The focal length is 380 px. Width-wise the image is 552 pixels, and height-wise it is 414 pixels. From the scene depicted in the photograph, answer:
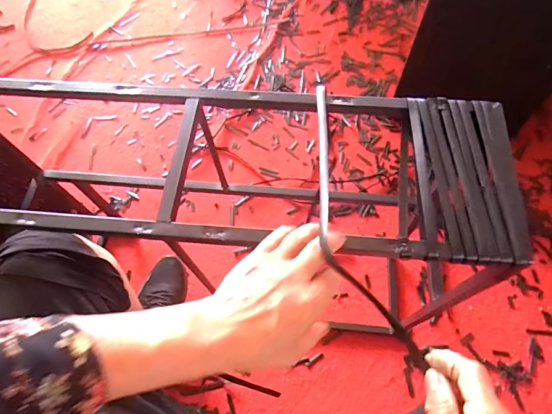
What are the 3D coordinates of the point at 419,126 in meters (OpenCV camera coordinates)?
(0.152, -0.085, 0.399)

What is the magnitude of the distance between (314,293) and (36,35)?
1.386m

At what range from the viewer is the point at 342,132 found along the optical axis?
40.55 inches

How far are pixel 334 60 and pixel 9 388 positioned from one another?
114.5 cm

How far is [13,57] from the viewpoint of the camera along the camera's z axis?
1.171 m

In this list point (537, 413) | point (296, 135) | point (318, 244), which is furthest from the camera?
point (296, 135)

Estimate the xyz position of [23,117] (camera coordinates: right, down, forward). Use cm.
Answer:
(-72.7, -25.8, 109.3)

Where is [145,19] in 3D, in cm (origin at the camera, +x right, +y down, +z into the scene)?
(-43.8, -63.1, 127.5)

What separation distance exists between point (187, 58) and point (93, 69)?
0.281m

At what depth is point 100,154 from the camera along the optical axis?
1010 mm

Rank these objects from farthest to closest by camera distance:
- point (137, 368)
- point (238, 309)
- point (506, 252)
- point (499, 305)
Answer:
point (499, 305)
point (506, 252)
point (238, 309)
point (137, 368)

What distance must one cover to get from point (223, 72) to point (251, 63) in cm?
8.8

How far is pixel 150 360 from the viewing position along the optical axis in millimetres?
246

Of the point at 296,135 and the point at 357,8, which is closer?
the point at 296,135

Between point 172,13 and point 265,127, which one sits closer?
point 265,127

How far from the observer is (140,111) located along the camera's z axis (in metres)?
1.076

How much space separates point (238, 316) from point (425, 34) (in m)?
0.764

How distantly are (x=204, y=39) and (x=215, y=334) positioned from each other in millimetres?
1167

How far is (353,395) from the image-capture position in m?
0.747

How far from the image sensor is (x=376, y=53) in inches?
45.63

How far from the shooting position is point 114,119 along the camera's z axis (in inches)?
42.26

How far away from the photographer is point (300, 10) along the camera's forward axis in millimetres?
1269

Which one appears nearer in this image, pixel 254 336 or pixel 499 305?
pixel 254 336
